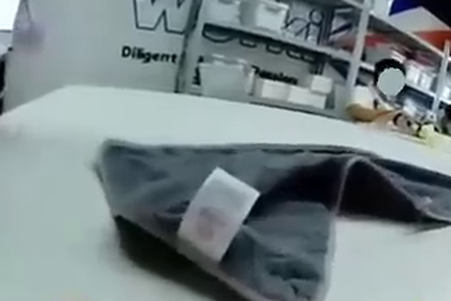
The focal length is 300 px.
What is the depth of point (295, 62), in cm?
309.4
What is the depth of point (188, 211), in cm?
16.3
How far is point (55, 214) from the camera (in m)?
0.202
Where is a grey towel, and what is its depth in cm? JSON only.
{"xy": [275, 263], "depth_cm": 17.9}
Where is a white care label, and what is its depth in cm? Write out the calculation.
Location: (224, 201)
Opposite edges: (195, 248), (237, 178)
Span in the image = √((237 − 195)² + (248 − 178)²) = 82 px
Real span ≈ 4.6 cm
Depth = focal length × real span ÷ span in the image = 300 × 4.6 ÷ 82 = 16.8 cm
